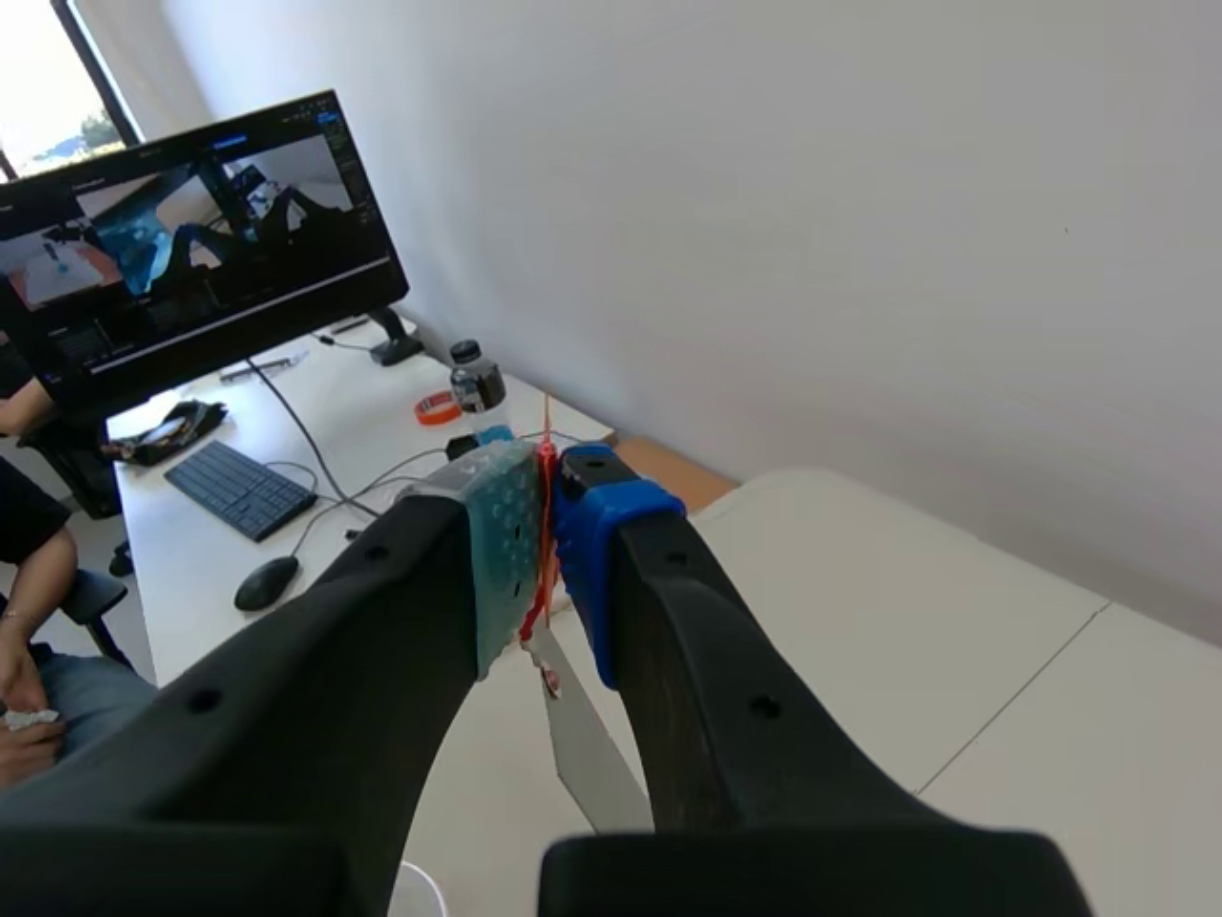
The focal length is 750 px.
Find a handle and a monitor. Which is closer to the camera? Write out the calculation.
Handle: at (547, 499), depth ≈ 12.8 cm
Monitor: at (199, 199), depth ≈ 119.0 cm
Comparison: 12.8 < 119.0
Closer to the camera: handle
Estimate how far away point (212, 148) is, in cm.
117.8
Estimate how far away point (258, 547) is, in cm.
110.3
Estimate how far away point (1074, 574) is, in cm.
64.3
